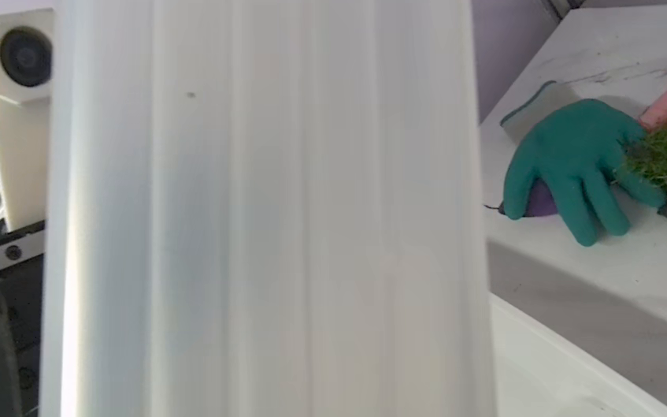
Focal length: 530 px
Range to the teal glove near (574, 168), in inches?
Roughly 20.3 inches from the viewpoint.
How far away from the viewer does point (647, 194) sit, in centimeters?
Roughly 45.2 centimeters.
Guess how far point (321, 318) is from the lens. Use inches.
3.1 inches.
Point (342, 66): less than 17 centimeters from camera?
Yes.
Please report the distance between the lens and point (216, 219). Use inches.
It's about 3.1 inches away.
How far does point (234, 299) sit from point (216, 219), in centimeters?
Around 1.2 centimeters, point to point.
